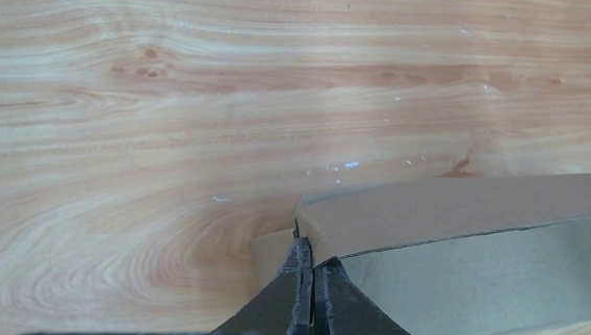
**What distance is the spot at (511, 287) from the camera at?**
Approximately 6.9 inches.

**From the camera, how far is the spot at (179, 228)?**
Close to 9.1 inches.

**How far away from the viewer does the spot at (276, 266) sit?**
I'd say 9.1 inches.

